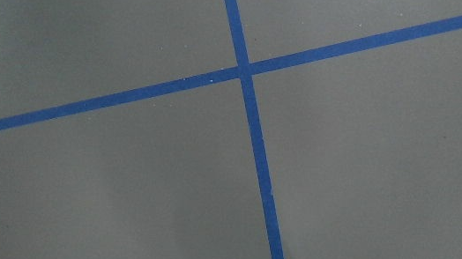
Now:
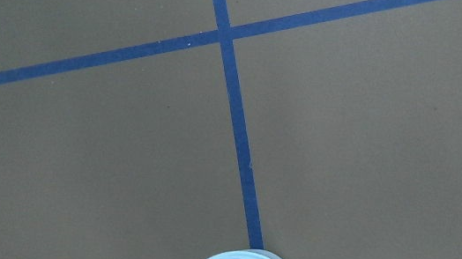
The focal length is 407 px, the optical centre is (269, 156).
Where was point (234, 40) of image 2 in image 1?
[253, 76]
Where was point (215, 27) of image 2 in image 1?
[235, 64]
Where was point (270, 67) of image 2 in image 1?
[287, 100]
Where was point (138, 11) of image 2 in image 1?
[165, 50]
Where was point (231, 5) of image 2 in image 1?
[249, 43]
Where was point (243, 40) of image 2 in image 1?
[262, 76]
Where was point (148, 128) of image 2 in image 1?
[177, 159]
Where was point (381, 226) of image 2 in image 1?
[393, 248]
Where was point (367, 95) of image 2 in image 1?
[378, 125]
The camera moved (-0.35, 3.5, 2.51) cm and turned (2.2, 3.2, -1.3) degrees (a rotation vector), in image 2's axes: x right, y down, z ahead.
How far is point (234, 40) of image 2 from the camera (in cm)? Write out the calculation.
Match in image 1: (253, 76)
Lens distortion: small
Corrected for the turn = (253, 76) rotated by (-2.2, -3.2, 1.3) degrees = (232, 91)
Disparity in y = 91 - 40 = 51 px
Pixels from centre = 91 - 156 = -65 px
Depth = (focal length * move down - pixels from centre * move ahead) / disparity = (407 * 3.5 - (-65) * 2.51) / 51 = (1424.5 - (-163.15)) / 51 = 1587.65 / 51 = 31.1 cm
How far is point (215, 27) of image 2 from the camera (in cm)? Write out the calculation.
Match in image 1: (235, 64)
Lens distortion: small
Corrected for the turn = (235, 64) rotated by (-2.2, -3.2, 1.3) degrees = (214, 79)
Disparity in y = 79 - 27 = 52 px
Pixels from centre = 79 - 156 = -77 px
Depth = (focal length * move down - pixels from centre * move ahead) / disparity = (407 * 3.5 - (-77) * 2.51) / 52 = (1424.5 - (-193.27)) / 52 = 1617.77 / 52 = 31.1 cm
